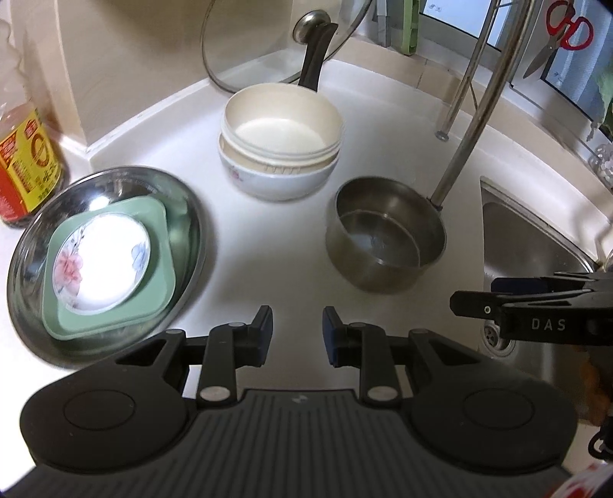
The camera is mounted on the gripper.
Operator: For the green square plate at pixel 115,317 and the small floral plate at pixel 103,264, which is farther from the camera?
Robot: The small floral plate
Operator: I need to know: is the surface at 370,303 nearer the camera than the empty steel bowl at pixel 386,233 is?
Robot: Yes
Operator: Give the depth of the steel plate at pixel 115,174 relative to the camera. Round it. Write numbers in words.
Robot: Twenty-five centimetres
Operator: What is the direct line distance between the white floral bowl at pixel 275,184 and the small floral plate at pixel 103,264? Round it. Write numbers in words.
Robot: Eighteen centimetres
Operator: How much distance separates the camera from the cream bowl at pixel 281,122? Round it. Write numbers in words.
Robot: Thirty-one centimetres
